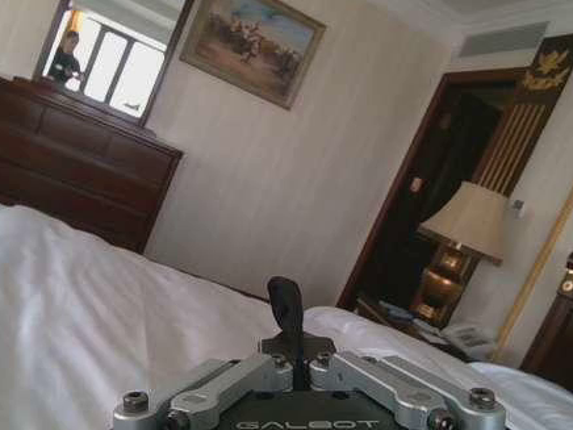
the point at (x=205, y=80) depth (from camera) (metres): 3.37
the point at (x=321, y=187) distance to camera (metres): 3.76
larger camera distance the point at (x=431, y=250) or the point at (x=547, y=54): point at (x=431, y=250)
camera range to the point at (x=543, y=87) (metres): 2.85
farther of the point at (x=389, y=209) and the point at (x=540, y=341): point at (x=389, y=209)
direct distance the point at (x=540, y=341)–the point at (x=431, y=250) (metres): 1.70
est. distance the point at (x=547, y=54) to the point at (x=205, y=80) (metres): 2.01
